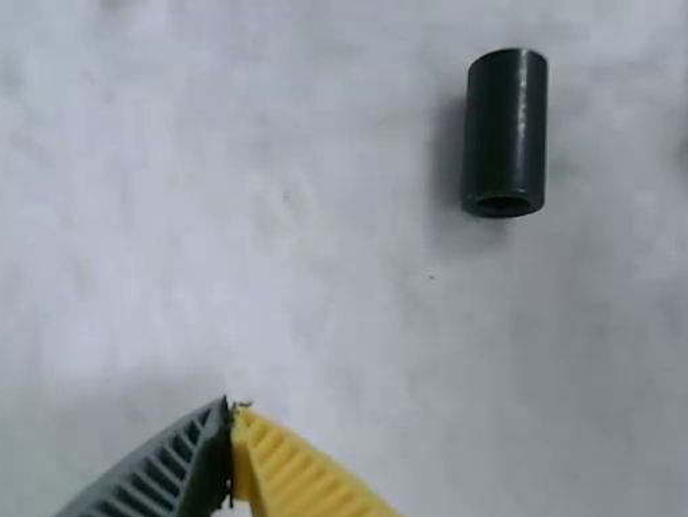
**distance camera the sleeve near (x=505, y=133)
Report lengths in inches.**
about 5.2 inches

